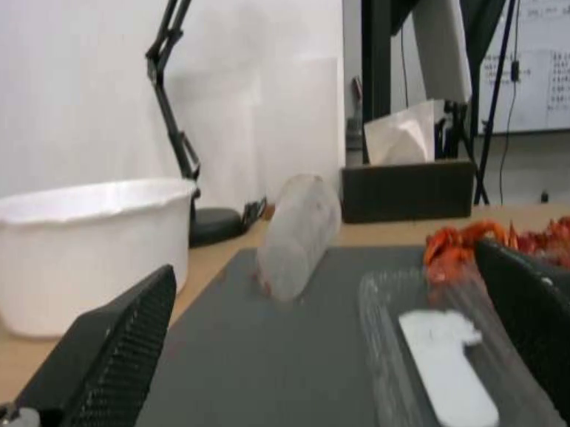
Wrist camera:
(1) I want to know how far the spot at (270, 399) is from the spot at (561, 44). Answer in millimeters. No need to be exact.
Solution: About 2740 mm
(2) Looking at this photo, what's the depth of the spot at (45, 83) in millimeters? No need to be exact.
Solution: About 854 mm
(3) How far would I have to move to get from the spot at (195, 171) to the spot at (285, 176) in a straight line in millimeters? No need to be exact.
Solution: About 179 mm
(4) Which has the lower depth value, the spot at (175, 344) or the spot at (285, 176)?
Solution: The spot at (175, 344)
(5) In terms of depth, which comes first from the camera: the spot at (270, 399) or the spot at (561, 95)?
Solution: The spot at (270, 399)
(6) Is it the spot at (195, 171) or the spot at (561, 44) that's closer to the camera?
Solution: The spot at (195, 171)
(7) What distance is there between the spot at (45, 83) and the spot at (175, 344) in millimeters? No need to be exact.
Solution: About 774 mm
